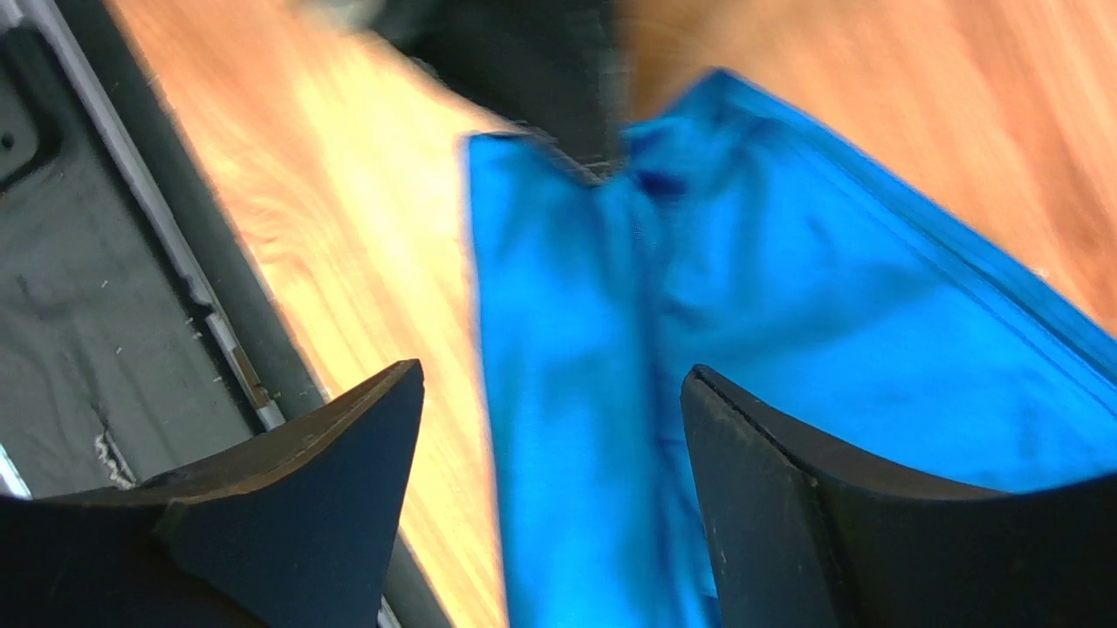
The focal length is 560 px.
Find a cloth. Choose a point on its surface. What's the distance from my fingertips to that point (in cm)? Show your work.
Where the fingertips would meet: at (549, 377), depth ~ 14.9 cm
Cloth: at (754, 260), depth ~ 19.2 cm
Forward = object depth - fingertip depth = 19.2 - 14.9 = 4.3 cm
Right of the fingertips ~ 7.0 cm
Down from the fingertips ~ -3.5 cm
Straight-line distance = sqrt(forward**2 + right**2 + down**2) = sqrt(4.3**2 + 7.0**2 + (-3.5)**2) = 8.9 cm
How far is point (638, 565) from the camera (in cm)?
21.1
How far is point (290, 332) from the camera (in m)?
0.226
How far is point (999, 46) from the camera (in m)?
0.172
